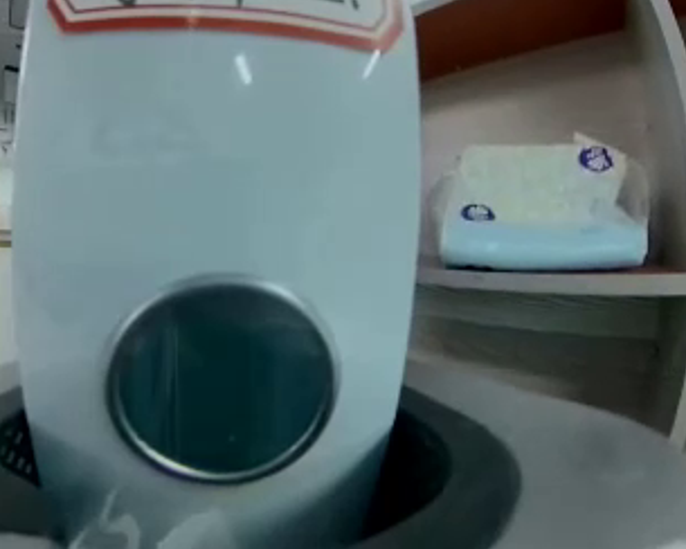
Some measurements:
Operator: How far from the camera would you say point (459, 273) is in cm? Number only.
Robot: 25.5
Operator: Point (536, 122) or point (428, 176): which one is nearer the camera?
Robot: point (536, 122)
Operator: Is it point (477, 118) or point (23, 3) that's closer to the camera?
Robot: point (477, 118)
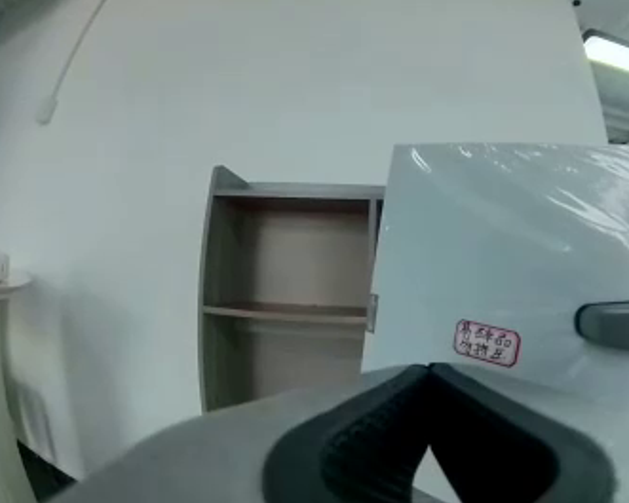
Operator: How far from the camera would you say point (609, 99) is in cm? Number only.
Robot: 153.8
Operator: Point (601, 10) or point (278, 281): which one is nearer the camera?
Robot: point (278, 281)
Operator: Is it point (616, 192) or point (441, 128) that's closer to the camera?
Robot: point (616, 192)
